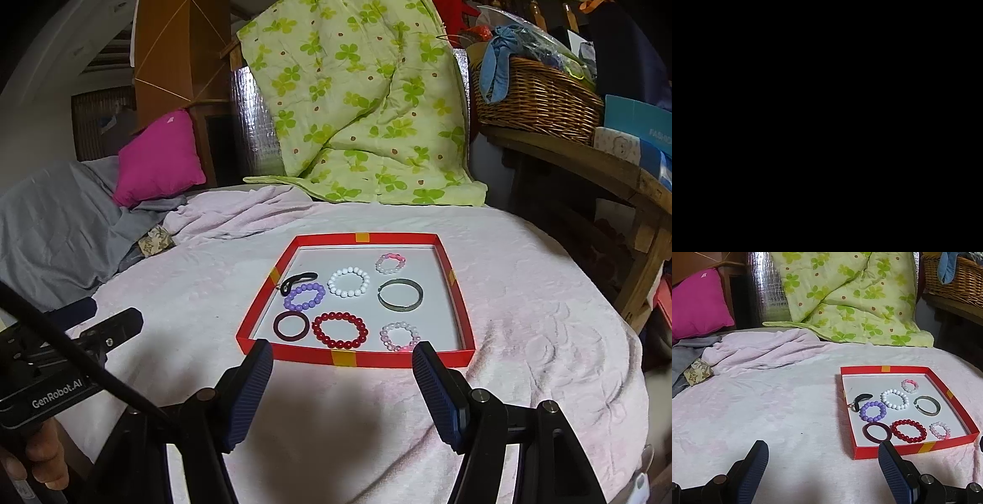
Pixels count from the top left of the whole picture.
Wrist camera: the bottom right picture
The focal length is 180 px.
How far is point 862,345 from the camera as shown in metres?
0.72

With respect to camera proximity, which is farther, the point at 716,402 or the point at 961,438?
the point at 716,402

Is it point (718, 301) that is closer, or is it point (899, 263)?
point (718, 301)

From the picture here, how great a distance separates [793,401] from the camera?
0.40 metres

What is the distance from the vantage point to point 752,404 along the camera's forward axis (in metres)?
0.39

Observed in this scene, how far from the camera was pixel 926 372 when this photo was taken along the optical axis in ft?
1.57

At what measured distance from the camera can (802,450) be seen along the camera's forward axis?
28.4 centimetres

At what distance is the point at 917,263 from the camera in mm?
809

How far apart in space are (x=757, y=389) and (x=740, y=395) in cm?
4.9

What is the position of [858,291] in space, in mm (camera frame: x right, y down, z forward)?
(170, -470, 891)

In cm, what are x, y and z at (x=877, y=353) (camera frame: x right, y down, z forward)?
(18.3, -9.0, 64.2)

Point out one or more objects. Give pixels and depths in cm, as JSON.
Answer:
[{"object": "green flowered quilt", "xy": [839, 267], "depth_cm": 81.4}, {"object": "shallow red tray", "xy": [910, 450], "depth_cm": 25.5}, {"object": "magenta pillow", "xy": [693, 306], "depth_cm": 59.4}]

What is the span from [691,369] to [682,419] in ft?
0.86

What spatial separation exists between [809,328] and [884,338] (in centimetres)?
33.2

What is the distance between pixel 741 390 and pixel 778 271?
2.469 ft

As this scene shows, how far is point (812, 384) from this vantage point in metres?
0.46

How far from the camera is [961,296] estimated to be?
0.58 m
